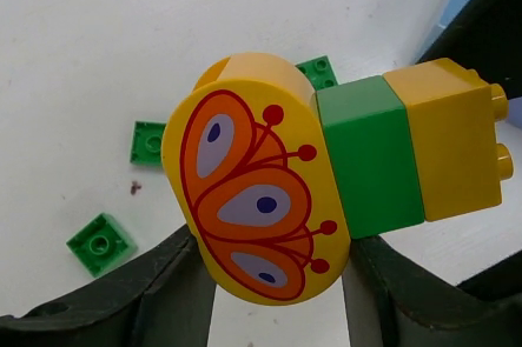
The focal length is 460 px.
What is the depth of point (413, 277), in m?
0.090
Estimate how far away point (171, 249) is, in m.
0.109
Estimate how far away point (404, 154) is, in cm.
10.5
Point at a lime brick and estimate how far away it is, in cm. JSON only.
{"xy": [364, 118], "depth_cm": 10.2}
